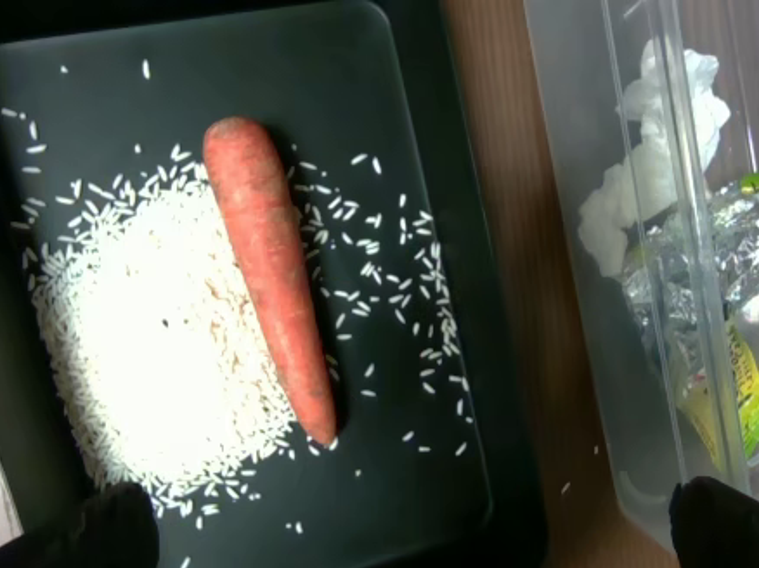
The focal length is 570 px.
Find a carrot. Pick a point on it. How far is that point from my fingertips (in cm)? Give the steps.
Where the fingertips would meet: at (404, 512), depth ~ 9.5 cm
Carrot: at (241, 156), depth ~ 21.6 cm
Ahead = object depth - fingertip depth = 21.6 - 9.5 = 12.1 cm
Right of the fingertips ~ -6.4 cm
Down from the fingertips ~ -9.4 cm
Distance = sqrt(ahead**2 + right**2 + down**2) = sqrt(12.1**2 + (-6.4)**2 + (-9.4)**2) = 16.6 cm
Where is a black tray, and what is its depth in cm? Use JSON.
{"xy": [418, 544], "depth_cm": 26.7}
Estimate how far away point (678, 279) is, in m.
0.21
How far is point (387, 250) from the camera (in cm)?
25.3
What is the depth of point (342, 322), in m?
0.25
